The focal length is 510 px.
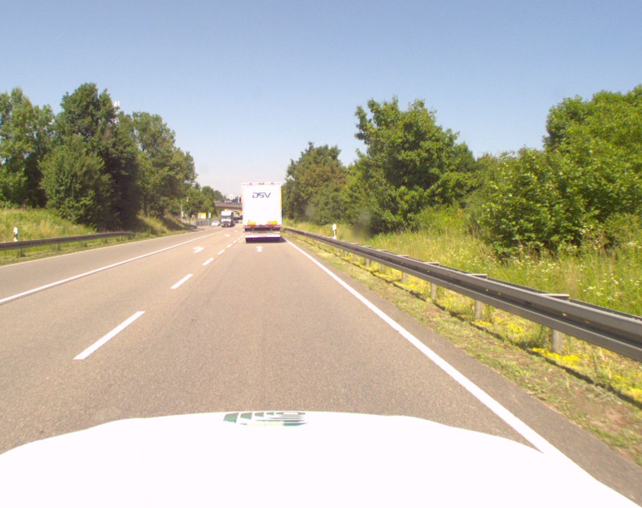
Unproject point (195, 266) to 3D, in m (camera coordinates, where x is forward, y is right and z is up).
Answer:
(16.61, -4.28, -0.39)

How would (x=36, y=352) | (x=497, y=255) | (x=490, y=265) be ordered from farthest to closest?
(x=497, y=255) > (x=490, y=265) > (x=36, y=352)

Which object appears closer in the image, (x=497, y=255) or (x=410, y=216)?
(x=497, y=255)

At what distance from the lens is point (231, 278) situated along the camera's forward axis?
42.9 feet

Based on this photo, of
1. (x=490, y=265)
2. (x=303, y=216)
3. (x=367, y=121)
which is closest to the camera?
(x=490, y=265)

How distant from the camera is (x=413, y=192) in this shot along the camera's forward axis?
25263 millimetres

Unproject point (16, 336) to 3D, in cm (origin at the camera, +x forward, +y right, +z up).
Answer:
(641, -409, -110)

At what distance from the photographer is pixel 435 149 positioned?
25274mm

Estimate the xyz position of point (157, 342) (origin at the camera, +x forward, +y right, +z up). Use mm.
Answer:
(6350, -2116, -1115)

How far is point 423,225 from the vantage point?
2458cm

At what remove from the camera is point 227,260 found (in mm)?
19003

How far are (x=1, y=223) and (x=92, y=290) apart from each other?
19.4 metres

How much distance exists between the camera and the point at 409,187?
26.4 meters

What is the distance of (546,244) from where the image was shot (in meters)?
12.0

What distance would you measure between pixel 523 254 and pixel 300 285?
4839 millimetres

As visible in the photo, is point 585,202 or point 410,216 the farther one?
point 410,216

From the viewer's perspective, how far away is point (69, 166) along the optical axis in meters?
36.0

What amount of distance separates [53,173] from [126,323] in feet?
119

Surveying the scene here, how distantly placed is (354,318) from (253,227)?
25.5m

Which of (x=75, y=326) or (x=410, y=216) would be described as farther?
(x=410, y=216)

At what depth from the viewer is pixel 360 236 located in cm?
2977

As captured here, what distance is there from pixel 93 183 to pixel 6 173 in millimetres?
14814

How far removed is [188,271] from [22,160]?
139 feet
